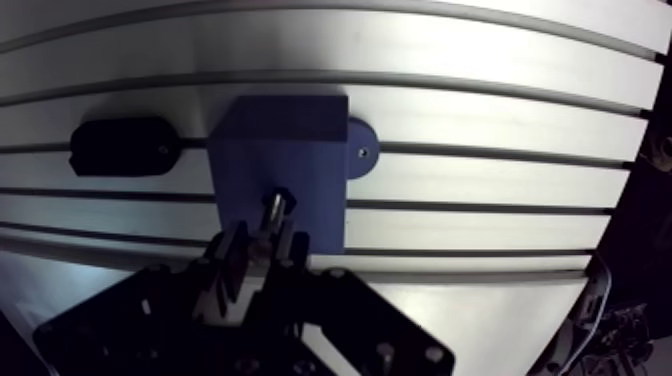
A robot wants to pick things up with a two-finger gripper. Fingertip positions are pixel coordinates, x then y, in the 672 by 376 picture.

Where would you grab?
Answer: [[115, 108], [133, 180]]

